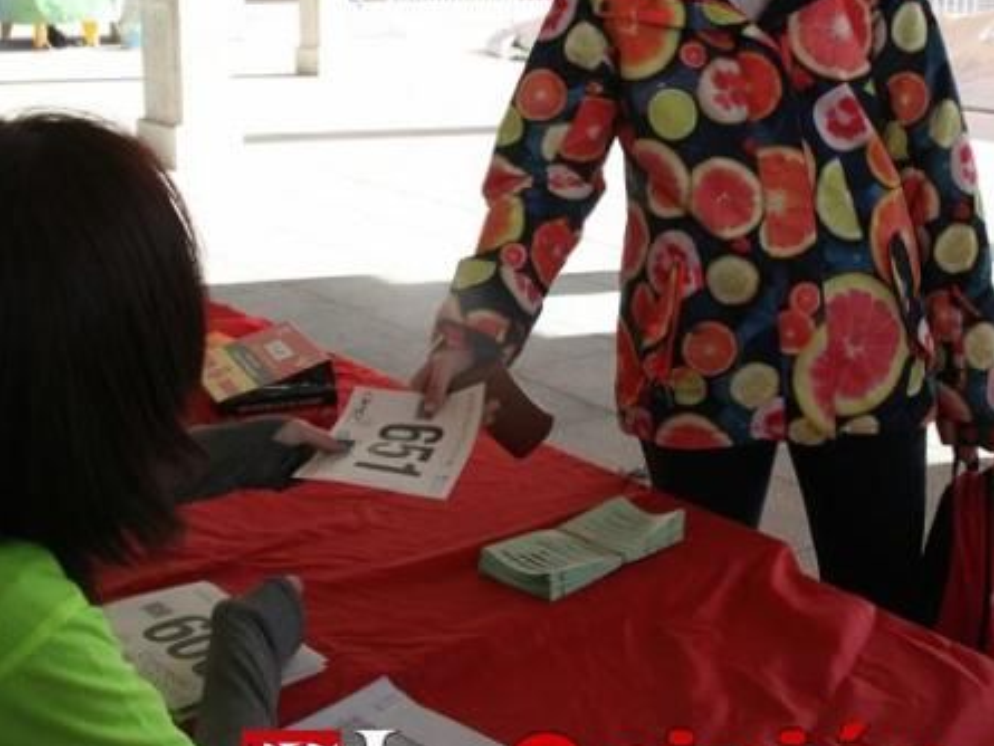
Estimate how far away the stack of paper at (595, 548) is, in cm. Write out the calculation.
Endpoints: (493, 581), (683, 511)
True size ≈ 25.5 cm
Size in the image = √((683 − 493)² + (581 − 511)²) = 202 px
Focal length ≈ 1520 px
Depth = focal length × true size / size in the image = 1520 × 25.5 / 202 = 191.9 cm
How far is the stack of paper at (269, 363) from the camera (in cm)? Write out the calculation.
Endpoints: (202, 371), (335, 371)
True size ≈ 22.9 cm
Size in the image = 335 − 202 = 133 px
Depth = focal length × true size / size in the image = 1520 × 22.9 / 133 = 261.7 cm
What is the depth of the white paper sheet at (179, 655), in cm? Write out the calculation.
Endpoints: (104, 610), (325, 665)
True size ≈ 25.5 cm
Size in the image = √((325 − 104)² + (665 − 610)²) = 228 px
Depth = focal length × true size / size in the image = 1520 × 25.5 / 228 = 170.0 cm
